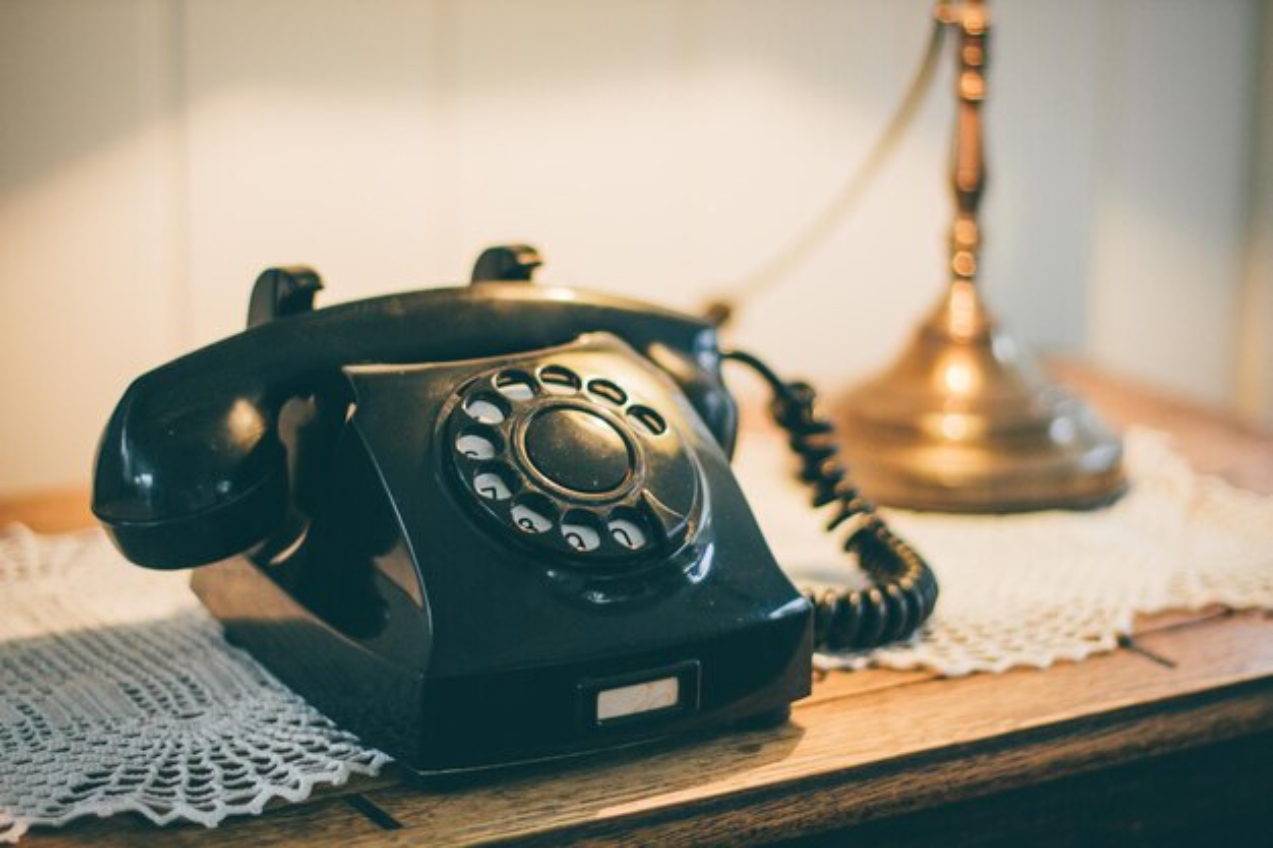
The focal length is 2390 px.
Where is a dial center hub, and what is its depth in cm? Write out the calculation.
Pixel: (578, 450)
Endpoints: (527, 428), (627, 472)
Size in pixels = sqrt((627 - 527)^2 + (472 - 428)^2) = 109 px
True size: about 3.6 cm
Distance from the camera = focal length * true size / size in pixels = 2390 * 3.6 / 109 = 78.9 cm
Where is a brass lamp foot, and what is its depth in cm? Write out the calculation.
Pixel: (975, 426)
Endpoints: (851, 391), (1121, 466)
Size in pixels = sqrt((1121 - 851)^2 + (466 - 391)^2) = 280 px
True size: about 12.4 cm
Distance from the camera = focal length * true size / size in pixels = 2390 * 12.4 / 280 = 105.8 cm
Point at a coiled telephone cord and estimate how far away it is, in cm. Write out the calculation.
Pixel: (863, 537)
Endpoints: (745, 352), (895, 639)
Size in pixels = sqrt((895 - 745)^2 + (639 - 352)^2) = 324 px
True size: about 12.2 cm
Distance from the camera = focal length * true size / size in pixels = 2390 * 12.2 / 324 = 90.0 cm
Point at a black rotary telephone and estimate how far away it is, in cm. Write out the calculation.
Pixel: (491, 515)
Endpoints: (106, 436), (930, 607)
Size in pixels = sqrt((930 - 106)^2 + (607 - 436)^2) = 842 px
True size: about 27.5 cm
Distance from the camera = focal length * true size / size in pixels = 2390 * 27.5 / 842 = 78.1 cm
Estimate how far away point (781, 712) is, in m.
0.802
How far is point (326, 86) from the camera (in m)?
1.145
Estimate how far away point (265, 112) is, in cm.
113.5
